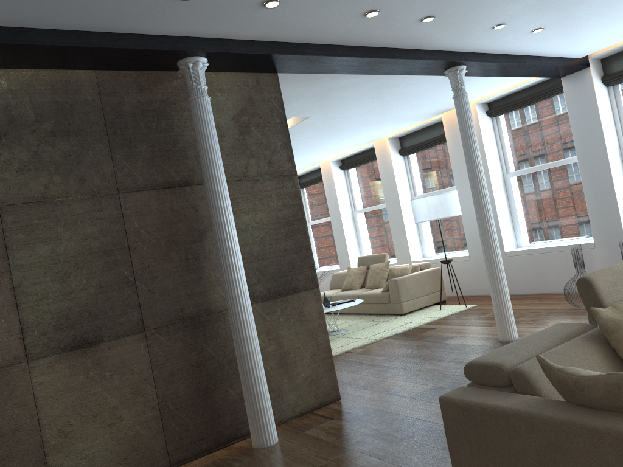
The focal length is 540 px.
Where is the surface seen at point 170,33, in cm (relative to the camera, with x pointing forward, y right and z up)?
(372, -97, 138)

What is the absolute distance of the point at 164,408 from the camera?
3.86 meters

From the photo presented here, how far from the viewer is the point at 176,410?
3899 mm

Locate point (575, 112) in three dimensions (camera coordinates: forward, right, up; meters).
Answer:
(7.05, 3.45, 1.59)

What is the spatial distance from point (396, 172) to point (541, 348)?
762 cm

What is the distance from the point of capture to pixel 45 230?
11.7ft

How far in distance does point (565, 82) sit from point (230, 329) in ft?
18.5

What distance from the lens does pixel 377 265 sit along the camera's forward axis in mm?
9367

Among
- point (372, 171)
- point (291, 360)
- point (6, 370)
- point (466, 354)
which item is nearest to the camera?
point (6, 370)

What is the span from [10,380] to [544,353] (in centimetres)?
310

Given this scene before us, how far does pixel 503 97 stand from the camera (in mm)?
8207

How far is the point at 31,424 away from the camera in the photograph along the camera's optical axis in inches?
134

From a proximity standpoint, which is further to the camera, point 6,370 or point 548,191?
point 548,191

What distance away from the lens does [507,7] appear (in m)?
4.47

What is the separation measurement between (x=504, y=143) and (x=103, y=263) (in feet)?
21.8

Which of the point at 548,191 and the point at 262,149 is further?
the point at 548,191

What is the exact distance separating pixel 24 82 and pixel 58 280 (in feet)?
4.40

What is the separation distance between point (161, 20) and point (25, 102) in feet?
3.49

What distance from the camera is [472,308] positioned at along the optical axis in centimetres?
780

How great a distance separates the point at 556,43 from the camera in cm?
583

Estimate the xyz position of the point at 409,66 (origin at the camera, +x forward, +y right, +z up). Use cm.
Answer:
(526, 95, 163)

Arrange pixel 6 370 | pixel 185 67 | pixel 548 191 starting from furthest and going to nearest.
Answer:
pixel 548 191
pixel 185 67
pixel 6 370

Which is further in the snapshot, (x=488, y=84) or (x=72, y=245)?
(x=488, y=84)
